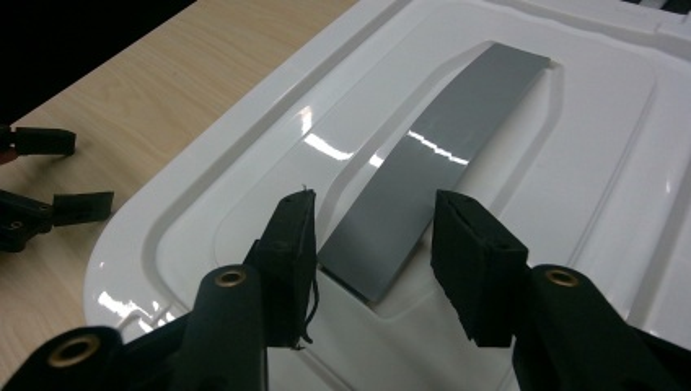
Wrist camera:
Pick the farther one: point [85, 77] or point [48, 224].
Point [85, 77].

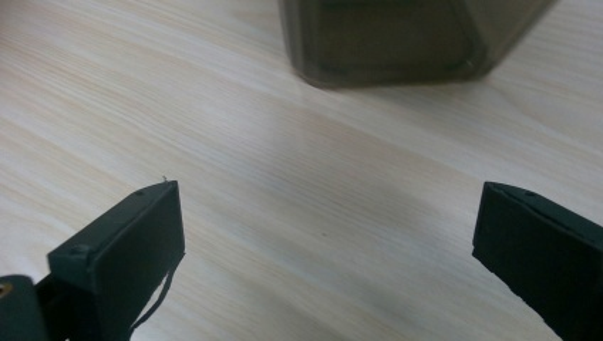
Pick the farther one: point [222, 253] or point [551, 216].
Point [222, 253].

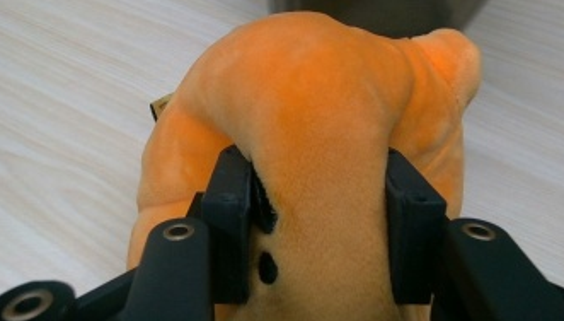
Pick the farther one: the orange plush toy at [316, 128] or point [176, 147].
Point [176, 147].

